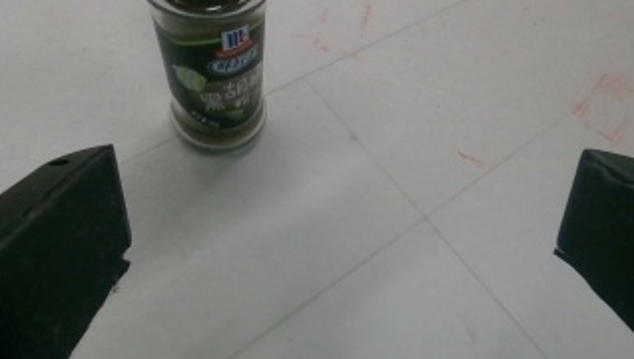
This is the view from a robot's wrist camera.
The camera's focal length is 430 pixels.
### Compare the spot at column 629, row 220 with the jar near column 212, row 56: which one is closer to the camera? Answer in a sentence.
The spot at column 629, row 220 and the jar near column 212, row 56 differ in depth, and the closer of them is the spot at column 629, row 220.

